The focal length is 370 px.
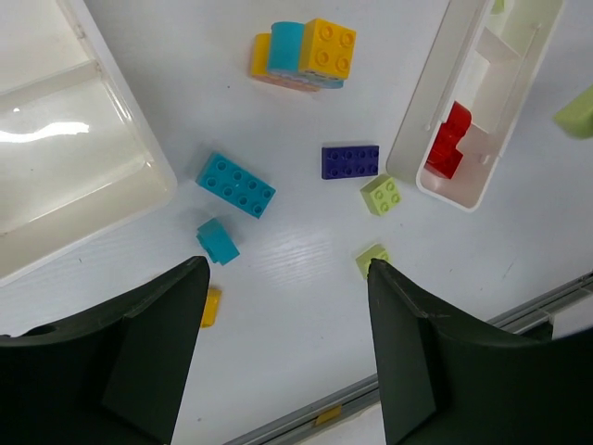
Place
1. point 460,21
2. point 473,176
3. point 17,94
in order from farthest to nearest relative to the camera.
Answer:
point 473,176 > point 460,21 > point 17,94

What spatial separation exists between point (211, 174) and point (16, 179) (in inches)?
5.55

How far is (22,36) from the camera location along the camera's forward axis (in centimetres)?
24.5

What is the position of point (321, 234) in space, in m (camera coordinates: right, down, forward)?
(0.026, 0.009, 0.388)

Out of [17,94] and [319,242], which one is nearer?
[17,94]

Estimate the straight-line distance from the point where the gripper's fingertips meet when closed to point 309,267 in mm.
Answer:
245

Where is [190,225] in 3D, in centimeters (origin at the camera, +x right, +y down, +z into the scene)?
(-9.6, 0.0, 32.8)

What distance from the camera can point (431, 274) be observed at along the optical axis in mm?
474

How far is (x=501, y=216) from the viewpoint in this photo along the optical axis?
1.653 ft

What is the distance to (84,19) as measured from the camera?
187mm

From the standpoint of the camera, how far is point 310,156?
1.181 ft

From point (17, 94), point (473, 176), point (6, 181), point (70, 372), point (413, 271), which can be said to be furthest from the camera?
point (413, 271)

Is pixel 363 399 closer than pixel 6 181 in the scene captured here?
No

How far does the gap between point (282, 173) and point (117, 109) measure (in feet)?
0.491

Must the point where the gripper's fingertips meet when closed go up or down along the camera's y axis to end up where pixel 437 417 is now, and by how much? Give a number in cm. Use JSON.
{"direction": "down", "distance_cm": 2.1}

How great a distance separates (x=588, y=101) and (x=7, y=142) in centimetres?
43.7

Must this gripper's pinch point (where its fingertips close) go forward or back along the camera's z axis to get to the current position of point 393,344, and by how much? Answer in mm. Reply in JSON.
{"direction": "back", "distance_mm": 48}

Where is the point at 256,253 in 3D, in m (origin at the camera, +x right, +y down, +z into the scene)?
(-0.040, 0.027, 0.362)

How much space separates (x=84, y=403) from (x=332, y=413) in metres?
0.455

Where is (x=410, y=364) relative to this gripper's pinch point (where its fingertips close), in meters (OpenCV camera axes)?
(0.033, 0.016, -0.065)

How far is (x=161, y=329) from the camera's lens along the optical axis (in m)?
0.102

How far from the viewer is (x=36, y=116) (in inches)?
10.21

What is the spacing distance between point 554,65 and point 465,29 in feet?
0.702

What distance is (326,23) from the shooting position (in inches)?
9.32

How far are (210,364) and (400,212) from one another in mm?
268

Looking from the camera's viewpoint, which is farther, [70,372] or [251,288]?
[251,288]

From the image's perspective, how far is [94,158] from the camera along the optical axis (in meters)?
0.281
